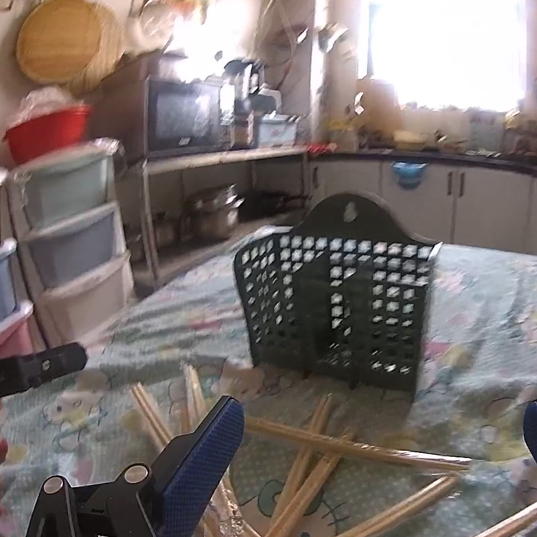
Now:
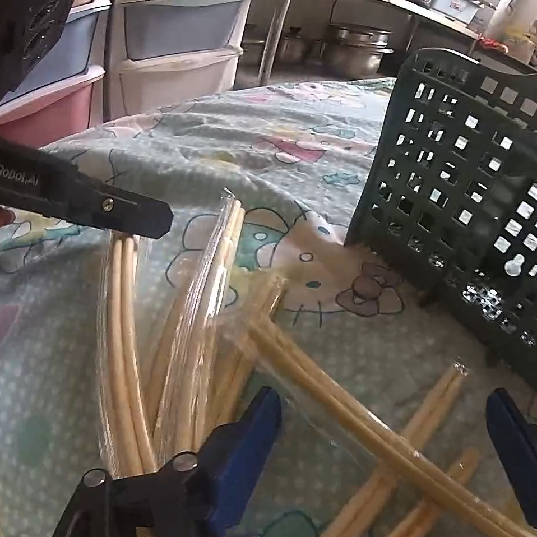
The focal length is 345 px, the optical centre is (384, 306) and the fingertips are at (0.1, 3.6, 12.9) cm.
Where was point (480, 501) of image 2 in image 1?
[362, 445]
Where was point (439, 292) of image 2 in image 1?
[308, 367]
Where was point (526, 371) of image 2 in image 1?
[372, 380]
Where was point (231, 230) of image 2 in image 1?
[194, 382]
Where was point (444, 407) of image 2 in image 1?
[325, 414]
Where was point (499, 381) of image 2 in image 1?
[359, 393]
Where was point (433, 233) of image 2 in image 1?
[288, 338]
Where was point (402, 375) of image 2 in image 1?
[301, 410]
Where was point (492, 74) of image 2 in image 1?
[283, 234]
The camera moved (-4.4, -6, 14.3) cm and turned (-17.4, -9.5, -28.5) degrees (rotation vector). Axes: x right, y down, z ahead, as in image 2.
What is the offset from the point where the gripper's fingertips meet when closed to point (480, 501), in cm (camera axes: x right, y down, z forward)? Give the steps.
Match in image 1: (362, 445)
Lens distortion: too large to triangulate
Depth ≈ 11.4 cm
Right of the camera ≈ 3.7 cm
Down from the camera ≈ 7.5 cm
From the fingertips = (right, down, depth) - fingertips = (3.7, 7.5, 11.4) - (0.1, 3.6, 12.9) = (3.6, 3.9, -1.5) cm
Between the fingers? no
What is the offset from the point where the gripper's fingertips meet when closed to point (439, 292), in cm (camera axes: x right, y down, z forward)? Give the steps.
Match in image 1: (308, 367)
Lens distortion: small
With the camera's turn undone = (308, 367) rotated by (17.4, 9.5, 28.5) degrees = (370, 236)
Parallax in x = 370 - 439 = -69 px
Pixels from centre = 370 - 384 = -14 px
Depth = (focal length · move right - pixels from centre · move ahead) / parallax = (345 · (-4.4) - (-14) · 14.3) / (-69) = (-1518 - (-200.2)) / (-69) = -1317.8 / (-69) = 19.1 cm
Right of the camera = (x - centre x) · depth / focal length = (439 - 384) · 19.1 / 345 = 3.0 cm
Down from the camera = (y - centre y) · depth / focal length = (292 - 306) · 19.1 / 345 = -0.8 cm
From the fingertips = (right, down, depth) - fingertips = (3.0, -0.8, 19.1) - (0.1, 3.6, 12.9) = (2.9, -4.4, 6.2) cm
Between the fingers? no
